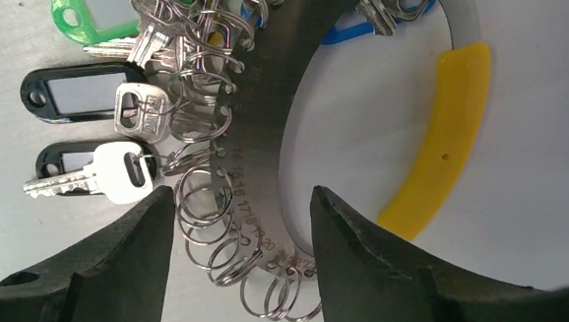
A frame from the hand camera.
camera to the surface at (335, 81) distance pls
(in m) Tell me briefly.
Somewhere near 0.156 m.
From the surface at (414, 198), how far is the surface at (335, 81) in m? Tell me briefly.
About 0.055 m.
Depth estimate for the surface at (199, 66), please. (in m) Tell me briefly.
It's roughly 0.149 m from the lens.
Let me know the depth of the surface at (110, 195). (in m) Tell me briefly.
Depth: 0.165 m.
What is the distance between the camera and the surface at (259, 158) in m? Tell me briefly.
I'd say 0.159 m.
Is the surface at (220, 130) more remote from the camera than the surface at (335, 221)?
Yes
